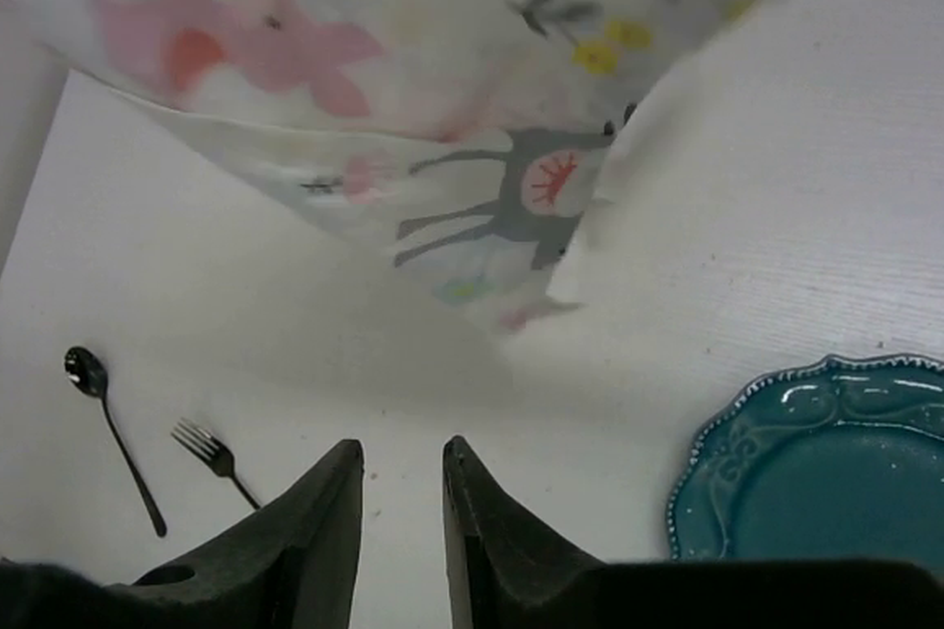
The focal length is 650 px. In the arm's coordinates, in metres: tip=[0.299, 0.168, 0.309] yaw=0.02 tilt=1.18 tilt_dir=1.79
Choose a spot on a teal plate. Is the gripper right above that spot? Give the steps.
Teal plate: pixel (822, 463)
Spot straight below the gripper: (618, 502)
Offset right in the image ≈ 0.111 m
Offset up in the image ≈ 0.017 m
Image right, in the arm's axes = (cos(yaw), sin(yaw)) = (cos(0.02), sin(0.02)) = (1.000, 0.020)
Image up, in the arm's axes = (-sin(yaw), cos(yaw)) = (-0.020, 1.000)
Move = offset right × image right + offset up × image up = 0.111 × (1.000, 0.020) + 0.017 × (-0.020, 1.000) = (0.111, 0.019) m
Goal = tip + move = (0.299, 0.168) + (0.111, 0.019) = (0.410, 0.187) m
Length of the move = √(0.111² + 0.019²) = 0.113 m
Lined up (within 0.02 m)? 0.113 ≥ 0.02, so no
